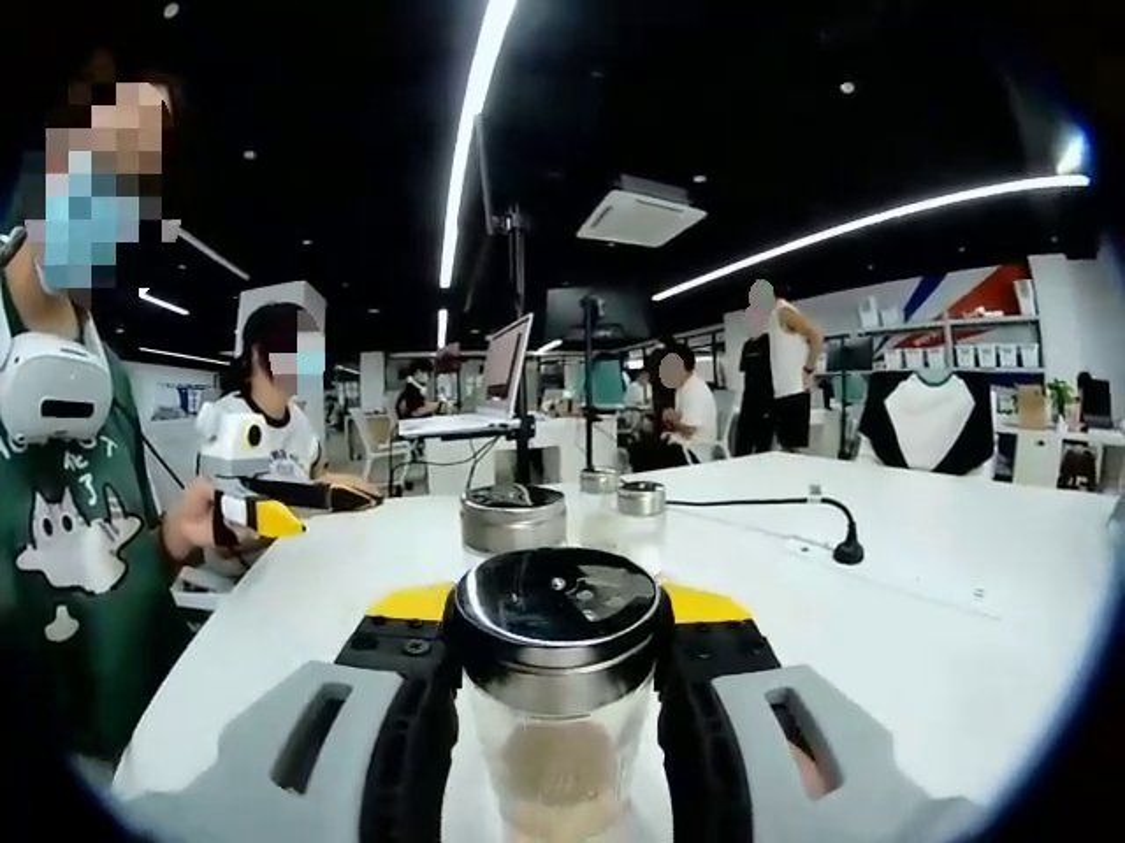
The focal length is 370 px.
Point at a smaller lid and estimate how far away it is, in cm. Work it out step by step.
Location: (642, 499)
Edges: (617, 498), (665, 498)
Apparent size = 665 - 617 = 48 px
Actual size ~ 4.3 cm
Depth = focal length * actual size / apparent size = 370 * 4.3 / 48 = 33.1 cm
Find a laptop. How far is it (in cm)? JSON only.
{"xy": [501, 399], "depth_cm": 87.8}
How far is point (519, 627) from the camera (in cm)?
7.7
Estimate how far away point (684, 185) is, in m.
2.57
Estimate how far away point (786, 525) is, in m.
0.41
